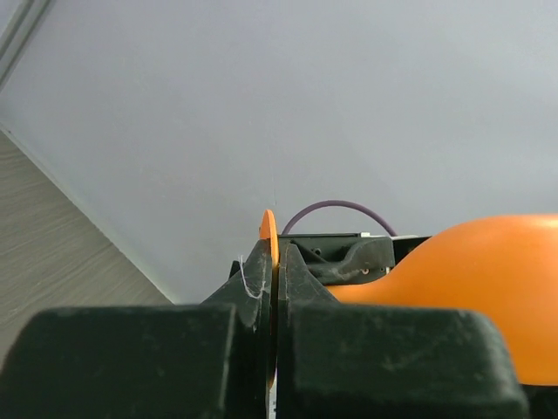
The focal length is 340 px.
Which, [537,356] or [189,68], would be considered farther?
[189,68]

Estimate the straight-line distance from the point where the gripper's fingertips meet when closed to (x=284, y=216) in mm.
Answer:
556

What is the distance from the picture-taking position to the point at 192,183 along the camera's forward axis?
2.350 ft

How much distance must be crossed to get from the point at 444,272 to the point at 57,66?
81.4cm

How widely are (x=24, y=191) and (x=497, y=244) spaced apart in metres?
0.764

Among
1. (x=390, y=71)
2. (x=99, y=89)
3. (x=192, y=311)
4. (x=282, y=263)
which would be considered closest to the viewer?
(x=192, y=311)

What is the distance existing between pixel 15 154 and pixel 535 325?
0.854 meters

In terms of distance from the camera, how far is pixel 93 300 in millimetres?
604

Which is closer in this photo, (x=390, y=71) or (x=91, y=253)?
(x=390, y=71)

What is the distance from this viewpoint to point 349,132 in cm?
63.1

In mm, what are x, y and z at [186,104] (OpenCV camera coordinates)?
(-182, -209, 665)

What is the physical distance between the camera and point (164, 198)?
0.738 metres

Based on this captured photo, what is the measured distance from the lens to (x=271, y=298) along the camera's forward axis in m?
0.090

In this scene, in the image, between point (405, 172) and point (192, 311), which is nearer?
point (192, 311)

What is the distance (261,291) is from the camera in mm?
91

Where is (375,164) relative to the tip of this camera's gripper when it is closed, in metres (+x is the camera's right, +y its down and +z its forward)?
(0.183, -0.105, 0.492)

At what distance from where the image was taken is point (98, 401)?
0.029 meters

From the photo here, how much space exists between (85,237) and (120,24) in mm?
417

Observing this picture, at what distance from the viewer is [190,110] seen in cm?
66.8

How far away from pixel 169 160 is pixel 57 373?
71.9 centimetres

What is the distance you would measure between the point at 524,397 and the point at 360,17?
0.649m

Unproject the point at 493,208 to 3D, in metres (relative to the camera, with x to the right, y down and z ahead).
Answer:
(0.399, -0.006, 0.632)

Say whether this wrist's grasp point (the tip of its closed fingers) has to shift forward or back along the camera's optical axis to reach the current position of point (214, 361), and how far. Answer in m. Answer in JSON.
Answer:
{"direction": "back", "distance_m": 0.116}

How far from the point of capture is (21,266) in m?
0.548

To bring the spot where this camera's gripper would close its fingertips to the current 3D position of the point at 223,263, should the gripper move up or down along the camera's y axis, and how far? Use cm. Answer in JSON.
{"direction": "down", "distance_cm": 9.9}

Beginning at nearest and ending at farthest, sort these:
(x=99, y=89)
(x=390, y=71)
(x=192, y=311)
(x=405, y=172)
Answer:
(x=192, y=311) → (x=390, y=71) → (x=405, y=172) → (x=99, y=89)

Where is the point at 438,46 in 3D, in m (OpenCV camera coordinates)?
(0.266, -0.274, 0.563)
